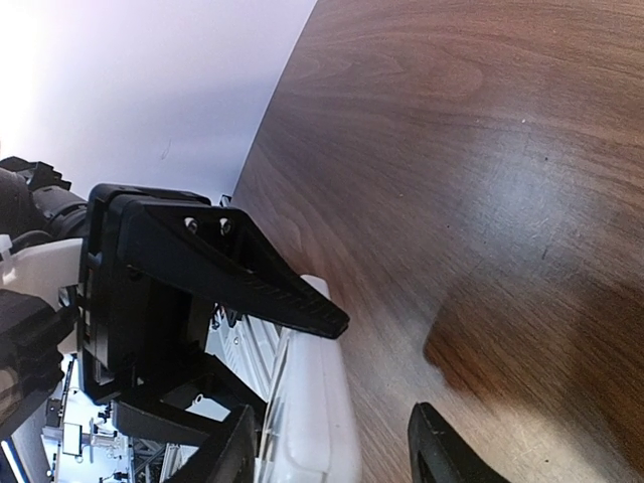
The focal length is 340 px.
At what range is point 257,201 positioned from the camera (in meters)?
0.478

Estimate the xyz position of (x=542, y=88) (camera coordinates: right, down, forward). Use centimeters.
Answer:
(11.4, -8.0, 14.3)

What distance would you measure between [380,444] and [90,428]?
3759 mm

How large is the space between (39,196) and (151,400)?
145mm

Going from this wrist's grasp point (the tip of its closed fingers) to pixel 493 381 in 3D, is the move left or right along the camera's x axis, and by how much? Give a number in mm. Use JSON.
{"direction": "right", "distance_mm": 77}

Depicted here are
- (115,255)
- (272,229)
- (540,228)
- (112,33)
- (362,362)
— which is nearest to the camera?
(115,255)

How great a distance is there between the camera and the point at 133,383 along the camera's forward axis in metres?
0.116

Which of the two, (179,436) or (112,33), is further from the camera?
(112,33)

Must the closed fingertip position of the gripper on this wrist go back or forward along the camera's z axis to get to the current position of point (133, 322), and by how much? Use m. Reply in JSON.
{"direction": "forward", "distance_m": 0.021}

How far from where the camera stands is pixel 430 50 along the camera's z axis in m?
0.226

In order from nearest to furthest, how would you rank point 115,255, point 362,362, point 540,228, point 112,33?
1. point 115,255
2. point 540,228
3. point 362,362
4. point 112,33

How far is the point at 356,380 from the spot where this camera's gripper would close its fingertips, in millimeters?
136

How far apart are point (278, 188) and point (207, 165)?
26.5 centimetres

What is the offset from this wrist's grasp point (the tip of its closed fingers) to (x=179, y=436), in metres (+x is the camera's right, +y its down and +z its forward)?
(-0.059, 0.022, 0.017)

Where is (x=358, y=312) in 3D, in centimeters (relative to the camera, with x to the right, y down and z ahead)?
(2.2, 5.1, 23.6)

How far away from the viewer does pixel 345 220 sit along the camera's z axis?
0.277 metres

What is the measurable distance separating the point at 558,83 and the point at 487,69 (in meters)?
0.053

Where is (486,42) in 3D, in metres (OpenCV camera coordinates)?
(0.104, -0.128, 0.180)

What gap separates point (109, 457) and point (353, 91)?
12.050 feet

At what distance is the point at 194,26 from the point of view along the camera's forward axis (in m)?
0.487

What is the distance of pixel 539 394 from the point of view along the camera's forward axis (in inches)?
4.61

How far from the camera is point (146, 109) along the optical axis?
52.3 cm

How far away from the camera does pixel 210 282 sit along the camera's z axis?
0.330 ft

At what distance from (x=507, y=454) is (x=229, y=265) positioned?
0.475ft

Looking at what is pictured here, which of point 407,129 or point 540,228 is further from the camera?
point 407,129

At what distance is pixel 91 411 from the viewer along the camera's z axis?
2665 millimetres

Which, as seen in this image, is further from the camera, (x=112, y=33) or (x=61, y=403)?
(x=61, y=403)
